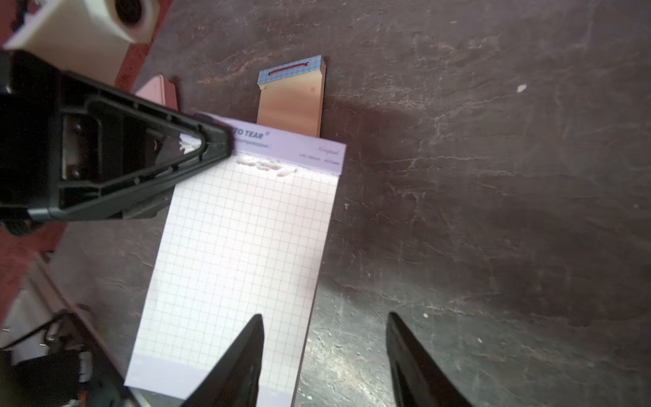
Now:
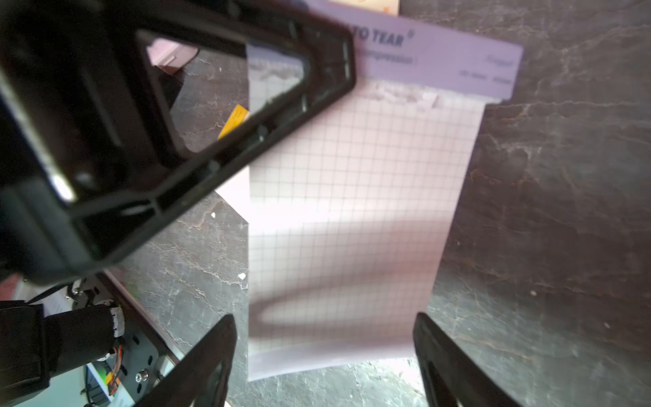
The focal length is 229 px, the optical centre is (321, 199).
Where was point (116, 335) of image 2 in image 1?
[82, 380]
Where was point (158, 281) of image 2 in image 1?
[126, 323]
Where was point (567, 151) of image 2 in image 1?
[442, 195]
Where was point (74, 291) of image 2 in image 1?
[50, 338]
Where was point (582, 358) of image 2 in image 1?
[464, 372]
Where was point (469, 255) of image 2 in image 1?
[377, 285]
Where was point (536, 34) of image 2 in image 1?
[417, 106]
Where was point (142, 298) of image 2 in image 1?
[111, 341]
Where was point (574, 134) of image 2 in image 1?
[446, 181]
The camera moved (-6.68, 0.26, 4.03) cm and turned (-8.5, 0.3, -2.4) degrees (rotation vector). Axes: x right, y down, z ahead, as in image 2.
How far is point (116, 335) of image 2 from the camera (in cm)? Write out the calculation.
Same point in image 1: (82, 380)
Lens distortion: small, but non-square pixels can throw off triangulation
Depth ≈ 29.2 cm
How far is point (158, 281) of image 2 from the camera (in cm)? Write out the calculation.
Same point in image 1: (126, 323)
Lens distortion: small, but non-square pixels can throw off triangulation
Depth ≈ 30.1 cm
